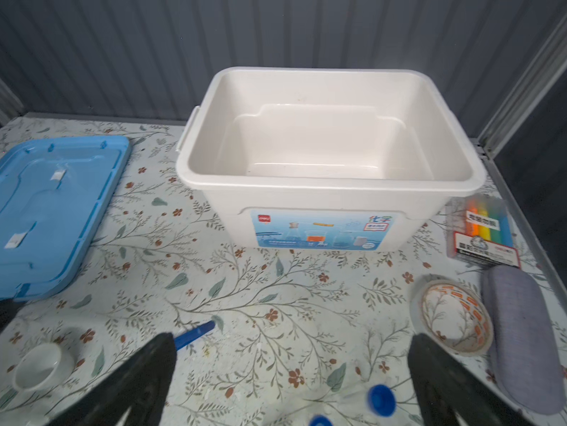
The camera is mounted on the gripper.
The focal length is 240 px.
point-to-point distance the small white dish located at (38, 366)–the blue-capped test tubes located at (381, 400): 40.1 cm.
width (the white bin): 32.5 cm.
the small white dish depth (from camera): 28.0 cm.
